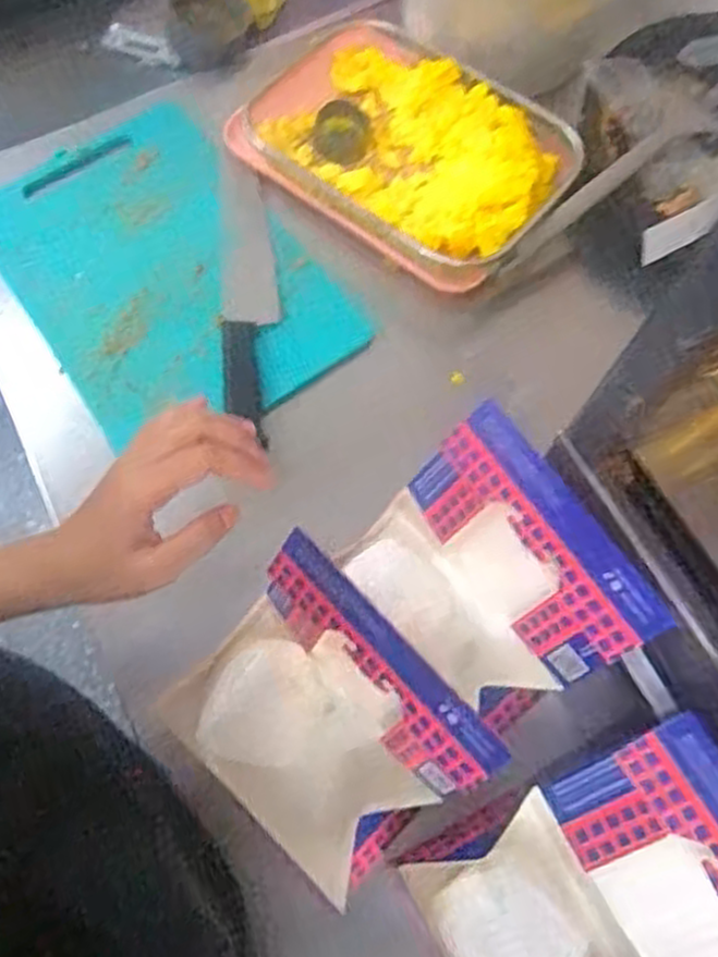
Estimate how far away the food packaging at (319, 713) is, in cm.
52.6
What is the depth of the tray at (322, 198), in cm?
78.9
